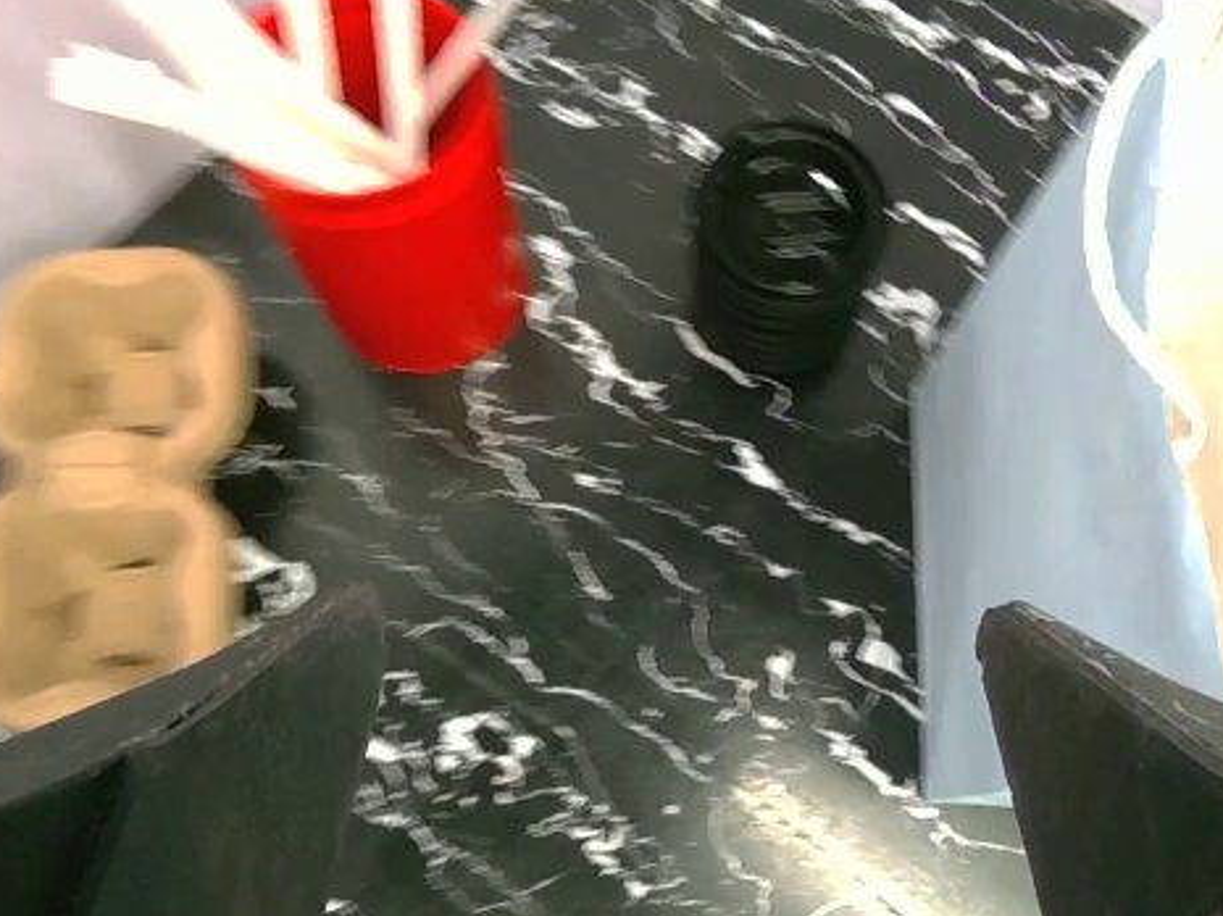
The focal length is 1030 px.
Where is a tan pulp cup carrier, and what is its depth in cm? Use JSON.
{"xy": [85, 585], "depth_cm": 45.4}
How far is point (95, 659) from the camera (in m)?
0.441
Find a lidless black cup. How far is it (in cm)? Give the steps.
Pixel: (792, 222)
Edge pixels: (787, 377), (793, 122)
Span in the image = sqrt((793 - 787)^2 + (377 - 122)^2) = 255 px
Actual span: about 12.3 cm
Distance = focal length * actual span / span in the image = 1030 * 12.3 / 255 = 49.7 cm
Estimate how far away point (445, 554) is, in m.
0.497
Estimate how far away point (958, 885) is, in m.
0.464
